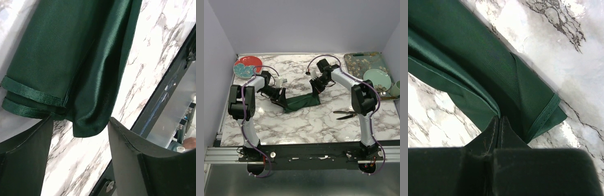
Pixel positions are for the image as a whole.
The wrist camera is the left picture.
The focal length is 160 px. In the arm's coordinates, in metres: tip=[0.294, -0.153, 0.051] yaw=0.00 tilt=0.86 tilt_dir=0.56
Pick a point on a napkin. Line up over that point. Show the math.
Napkin: pixel (69, 61)
Spot straight below the gripper: (77, 118)
Gap right in the image ~ 0.007 m, after correcting for the viewing angle (in raw pixels, the point is left of the landing spot)
Gap up in the image ~ 0.050 m
Image right, in the arm's axes = (cos(yaw), sin(yaw)) = (cos(0.00), sin(0.00)) = (1.000, 0.000)
Image up, in the arm's axes = (-sin(yaw), cos(yaw)) = (0.000, 1.000)
Move = gap right * image right + gap up * image up = 0.007 * (1.000, 0.000) + 0.050 * (0.000, 1.000) = (0.007, 0.050) m
New position = tip + move = (0.294, -0.153) + (0.007, 0.050) = (0.301, -0.103) m
Length of the move = sqrt(0.007**2 + 0.050**2) = 0.050 m
Lined up already (within 0.02 m)? 0.050 >= 0.02, so no
